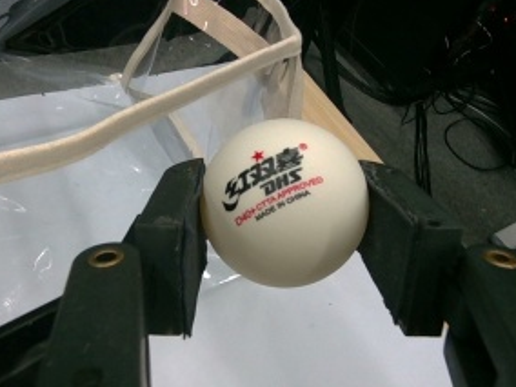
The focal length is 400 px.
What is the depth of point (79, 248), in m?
0.323
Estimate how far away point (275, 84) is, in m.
0.237
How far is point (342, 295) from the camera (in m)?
0.345
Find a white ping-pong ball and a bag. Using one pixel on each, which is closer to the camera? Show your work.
White ping-pong ball: pixel (284, 200), depth ≈ 8.4 cm
Bag: pixel (62, 84), depth ≈ 40.0 cm
Depths: 8.4 < 40.0
Closer: white ping-pong ball
